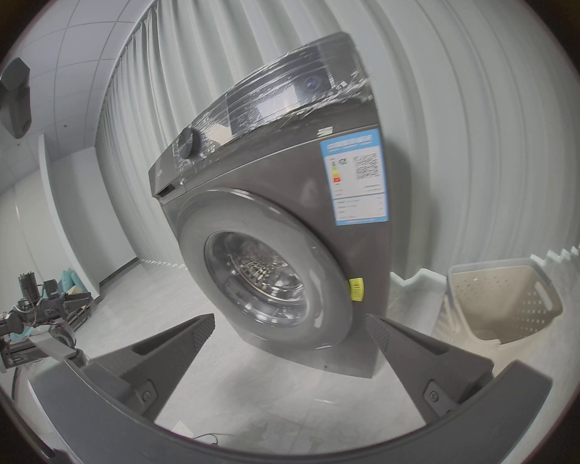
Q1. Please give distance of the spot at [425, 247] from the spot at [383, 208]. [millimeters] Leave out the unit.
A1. 757

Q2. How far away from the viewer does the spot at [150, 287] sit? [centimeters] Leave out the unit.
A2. 155.1

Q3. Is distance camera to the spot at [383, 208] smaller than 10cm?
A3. No.

